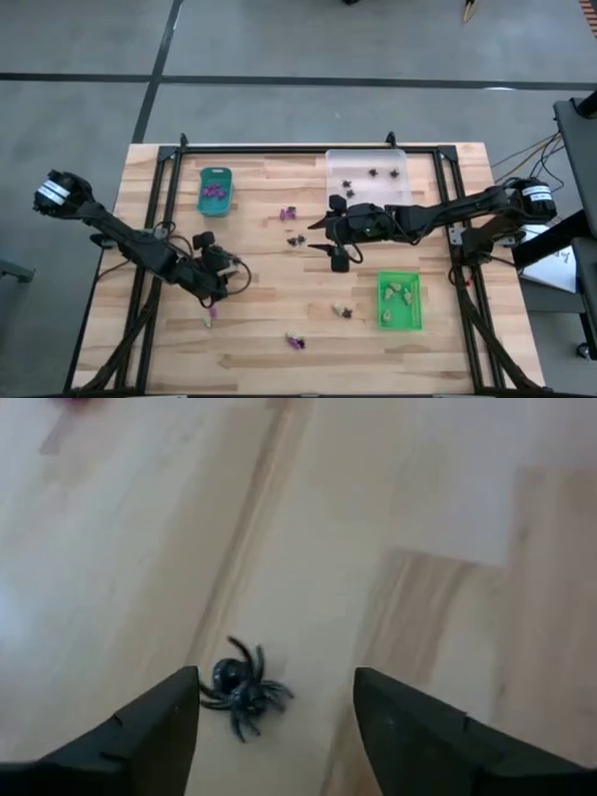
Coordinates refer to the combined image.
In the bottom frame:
Robot, is the small black spider located at 244,686 under 3.9 cm from your finger tips?
Answer: yep
